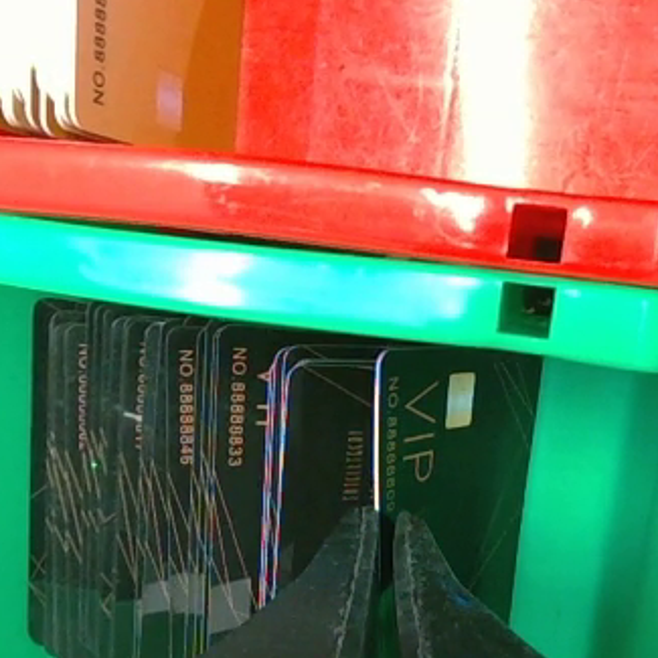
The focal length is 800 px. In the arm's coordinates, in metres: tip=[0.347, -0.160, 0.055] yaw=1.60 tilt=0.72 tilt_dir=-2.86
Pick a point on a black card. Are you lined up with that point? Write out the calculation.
Black card: pixel (458, 407)
Going straight down, the gripper lands at: (425, 480)
Offset right in the picture ≈ 0.012 m
Offset up in the picture ≈ 0.022 m
Picture right, in the arm's axes = (cos(yaw), sin(yaw)) = (cos(1.60), sin(1.60)) = (-0.029, 1.000)
Picture up, in the arm's axes = (-sin(yaw), cos(yaw)) = (-1.000, -0.029)
Move = offset right × picture right + offset up × picture up = 0.012 × (-0.029, 1.000) + 0.022 × (-1.000, -0.029) = (-0.022, 0.011) m
New position = tip + move = (0.347, -0.160) + (-0.022, 0.011) = (0.325, -0.149) m
Length of the move = √((-0.022)² + 0.011²) = 0.025 m
Lined up (within 0.02 m)? 0.025 ≥ 0.02, so no
